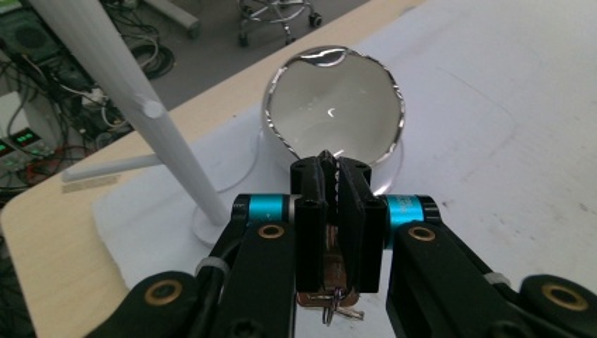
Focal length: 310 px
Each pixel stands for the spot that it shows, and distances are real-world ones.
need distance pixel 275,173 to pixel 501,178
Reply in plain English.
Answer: The straight-line distance between pixel 275,173 and pixel 501,178 is 0.254 metres.
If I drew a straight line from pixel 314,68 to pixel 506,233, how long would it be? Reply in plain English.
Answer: The direct distance between pixel 314,68 and pixel 506,233 works out to 0.254 metres.
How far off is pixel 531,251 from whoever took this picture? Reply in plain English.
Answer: From the viewpoint of this photo, pixel 531,251 is 0.300 metres away.
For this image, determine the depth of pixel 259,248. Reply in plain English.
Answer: The photo places pixel 259,248 at a depth of 0.066 metres.
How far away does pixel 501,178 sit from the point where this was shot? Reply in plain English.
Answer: In this image, the depth of pixel 501,178 is roughly 0.341 metres.
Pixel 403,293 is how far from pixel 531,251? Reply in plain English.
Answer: Going straight from pixel 531,251 to pixel 403,293 covers 0.314 metres.
